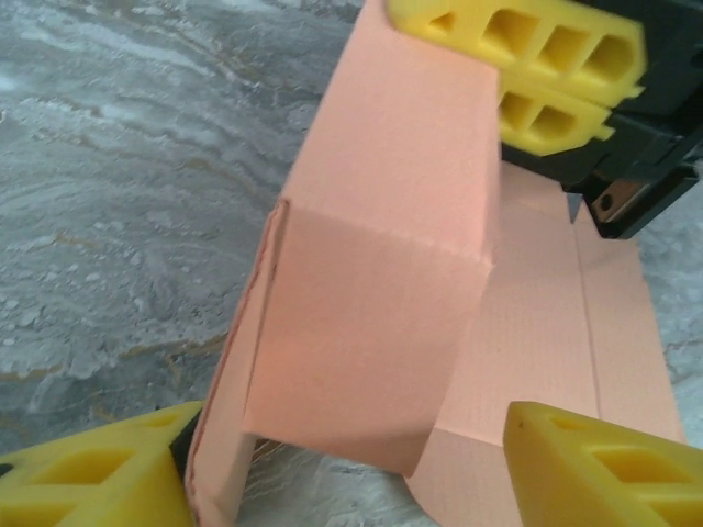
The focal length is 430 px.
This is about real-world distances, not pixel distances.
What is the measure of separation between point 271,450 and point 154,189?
4.58 inches

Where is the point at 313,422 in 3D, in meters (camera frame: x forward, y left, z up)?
(0.085, 0.009, -0.031)

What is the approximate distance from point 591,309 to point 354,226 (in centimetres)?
19.9

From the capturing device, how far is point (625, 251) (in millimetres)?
261

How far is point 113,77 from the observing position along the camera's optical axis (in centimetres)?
20.6

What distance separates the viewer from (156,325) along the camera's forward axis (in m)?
0.153

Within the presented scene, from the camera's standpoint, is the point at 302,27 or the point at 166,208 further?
the point at 302,27

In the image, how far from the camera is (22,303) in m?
0.143

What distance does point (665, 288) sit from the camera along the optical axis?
257 mm

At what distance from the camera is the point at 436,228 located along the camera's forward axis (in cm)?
7.3

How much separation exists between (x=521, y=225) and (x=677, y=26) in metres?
0.156

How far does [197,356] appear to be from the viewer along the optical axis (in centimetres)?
15.2

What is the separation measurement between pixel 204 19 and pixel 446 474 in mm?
270

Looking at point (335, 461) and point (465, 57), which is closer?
point (465, 57)

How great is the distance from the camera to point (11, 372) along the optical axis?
0.132m

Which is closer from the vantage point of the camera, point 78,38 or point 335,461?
point 335,461

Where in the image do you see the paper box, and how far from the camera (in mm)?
(385, 329), 77 mm

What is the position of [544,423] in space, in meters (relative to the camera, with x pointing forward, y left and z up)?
(0.077, -0.034, -0.029)
